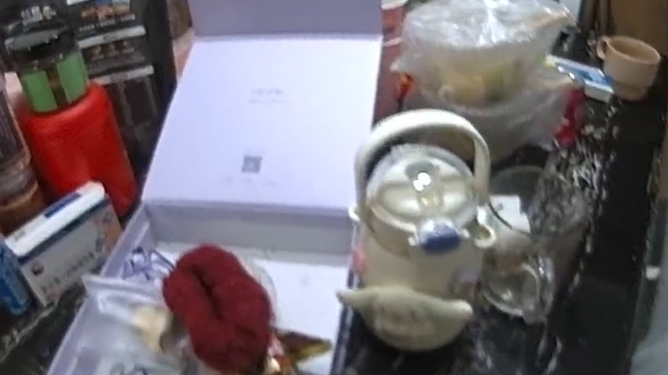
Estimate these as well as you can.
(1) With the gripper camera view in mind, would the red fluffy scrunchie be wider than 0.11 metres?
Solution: No.
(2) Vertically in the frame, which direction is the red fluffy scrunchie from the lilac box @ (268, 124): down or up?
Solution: down
